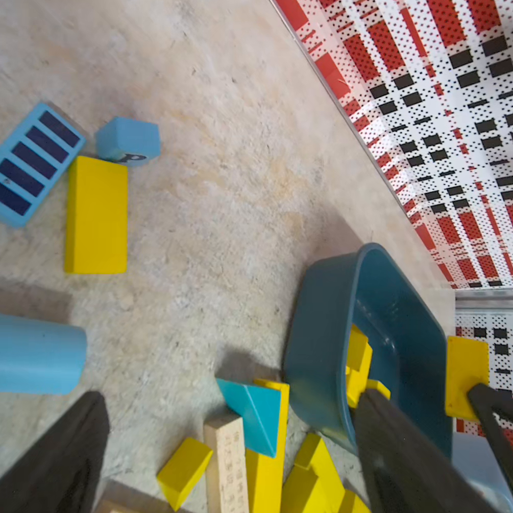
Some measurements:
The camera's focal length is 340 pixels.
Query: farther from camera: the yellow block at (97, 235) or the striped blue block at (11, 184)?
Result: The yellow block
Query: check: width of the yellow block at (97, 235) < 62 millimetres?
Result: Yes
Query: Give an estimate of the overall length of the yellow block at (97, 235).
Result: 60 millimetres
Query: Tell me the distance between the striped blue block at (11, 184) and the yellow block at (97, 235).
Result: 47 millimetres
